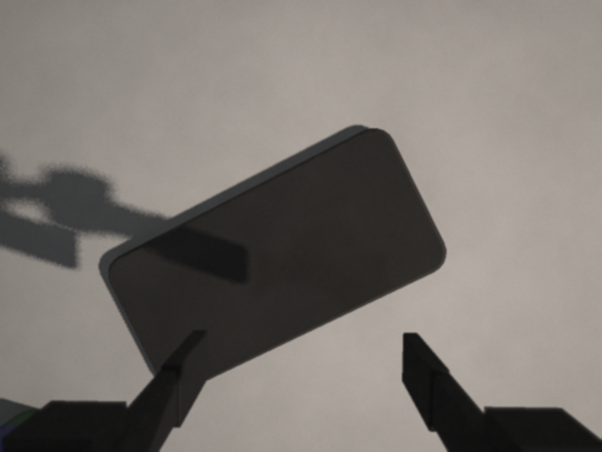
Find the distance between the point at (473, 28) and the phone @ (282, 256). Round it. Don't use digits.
fourteen centimetres
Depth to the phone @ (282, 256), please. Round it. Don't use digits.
twenty centimetres
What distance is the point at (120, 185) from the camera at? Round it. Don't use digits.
twenty-one centimetres
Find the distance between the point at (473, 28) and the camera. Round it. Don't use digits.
twenty centimetres
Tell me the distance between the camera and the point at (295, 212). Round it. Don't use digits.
twenty centimetres
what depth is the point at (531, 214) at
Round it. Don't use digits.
twenty centimetres
